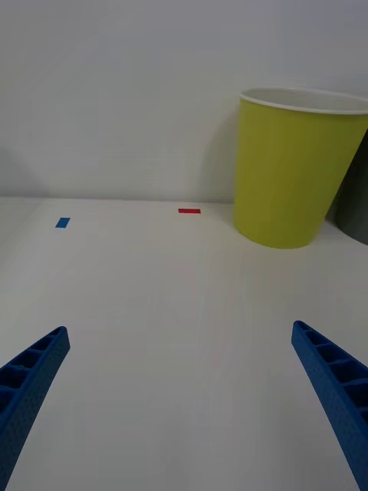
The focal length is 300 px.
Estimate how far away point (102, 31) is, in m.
0.483
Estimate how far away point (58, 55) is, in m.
0.500
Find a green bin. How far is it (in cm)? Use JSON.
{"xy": [295, 176], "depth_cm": 42.8}
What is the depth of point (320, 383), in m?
0.119
